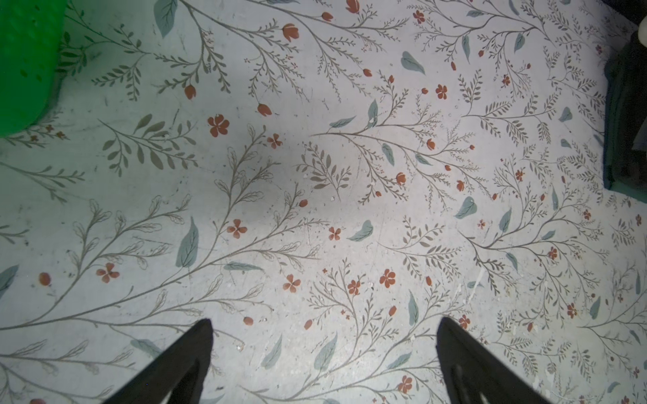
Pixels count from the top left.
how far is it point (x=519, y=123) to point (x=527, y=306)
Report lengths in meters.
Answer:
0.211
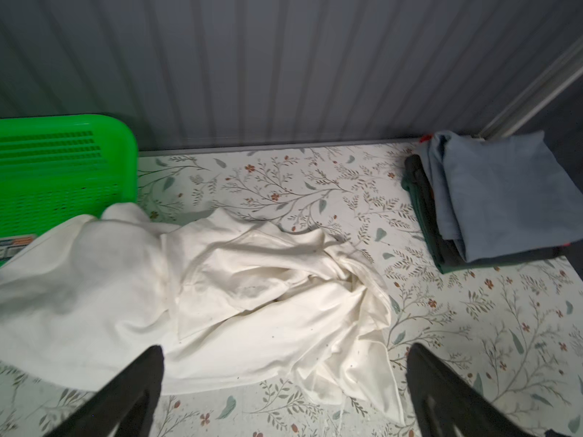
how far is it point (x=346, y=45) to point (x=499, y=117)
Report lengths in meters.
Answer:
0.490
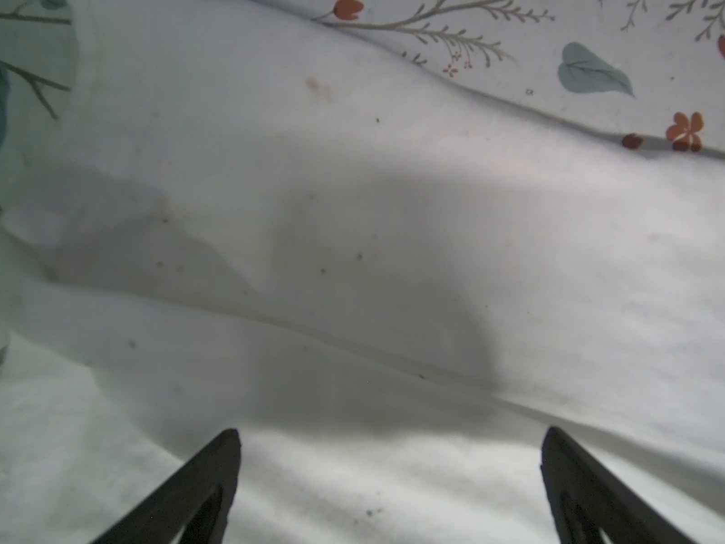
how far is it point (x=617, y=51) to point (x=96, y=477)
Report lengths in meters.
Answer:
0.255
